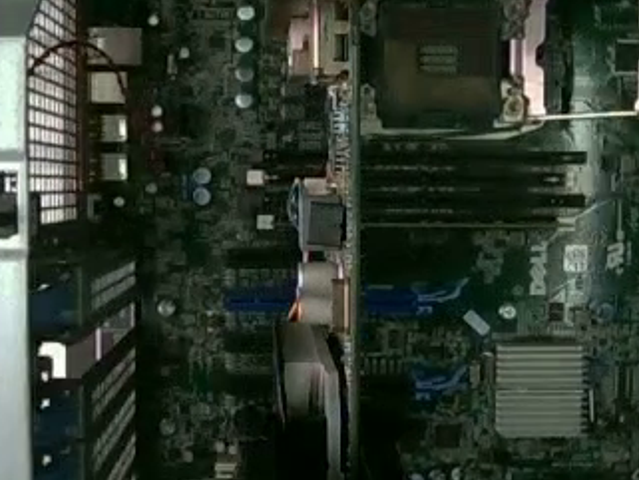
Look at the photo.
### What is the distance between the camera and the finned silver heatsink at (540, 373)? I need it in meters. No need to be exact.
0.37 m.

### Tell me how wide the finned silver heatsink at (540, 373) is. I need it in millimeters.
44 mm.

